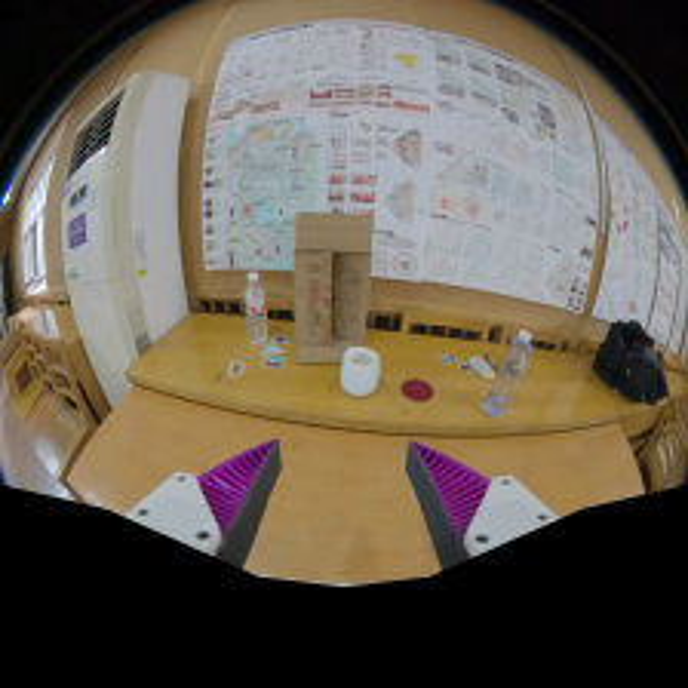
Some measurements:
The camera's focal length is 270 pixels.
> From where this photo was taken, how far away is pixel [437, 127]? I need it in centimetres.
63.0cm
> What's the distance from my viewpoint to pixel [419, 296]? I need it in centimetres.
95.4cm
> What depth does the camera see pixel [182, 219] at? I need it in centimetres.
85.0cm
